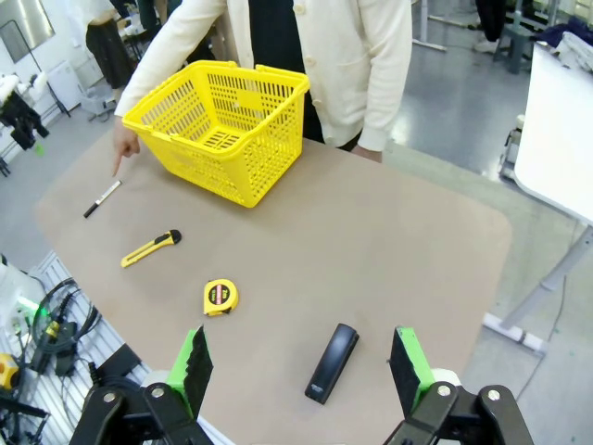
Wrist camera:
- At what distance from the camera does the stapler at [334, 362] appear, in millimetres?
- approximately 433 mm
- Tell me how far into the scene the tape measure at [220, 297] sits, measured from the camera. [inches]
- approximately 21.5 in
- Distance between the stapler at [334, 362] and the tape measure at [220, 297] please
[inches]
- approximately 8.8 in
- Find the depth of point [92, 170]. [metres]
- approximately 0.874 m
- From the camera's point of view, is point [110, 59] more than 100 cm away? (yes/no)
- yes
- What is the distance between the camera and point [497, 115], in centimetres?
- approximately 212.5 cm
